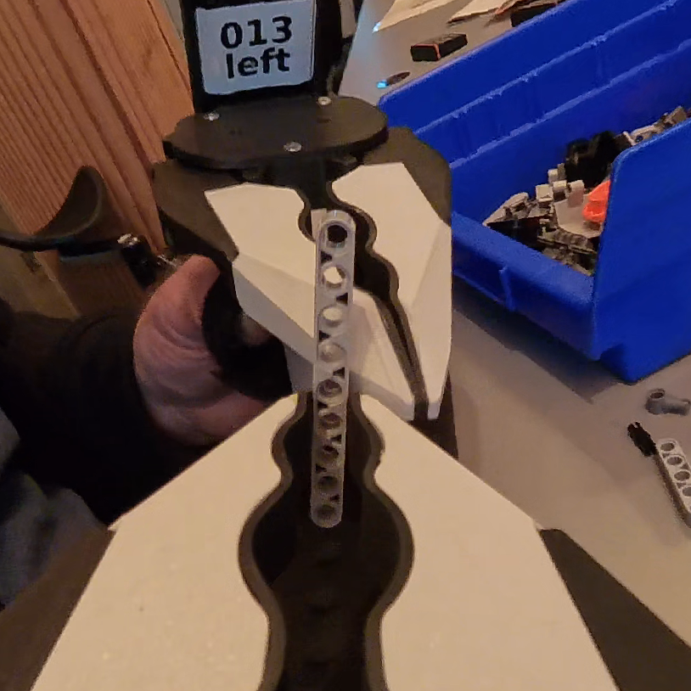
**Question:** How far is the grey holed beam at [329, 373] from me, looking through this camera (mm)? No need to be exact.
**Answer:** 140

**Question:** Estimate how far from the lens point [269, 146] is. (in mm) No need to be exact.
**Answer:** 232

**Question:** What's the z-distance of point [278, 367] from the camera (mm)? No need to be exact.
**Answer:** 234

**Question:** Range to point [478, 238] (mm)? No need to be exact.
**Answer:** 347

